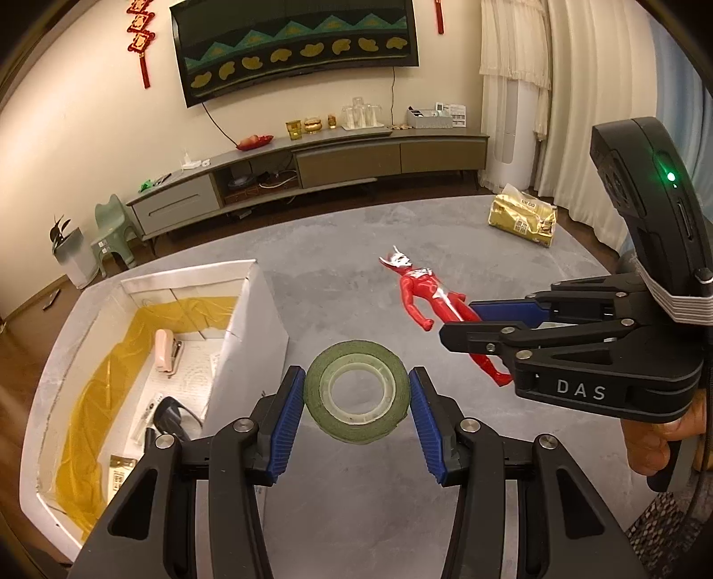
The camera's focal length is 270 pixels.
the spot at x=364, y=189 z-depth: 154 centimeters
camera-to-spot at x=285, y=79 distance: 116 centimeters
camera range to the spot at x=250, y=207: 158 centimeters
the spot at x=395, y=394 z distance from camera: 11 centimeters
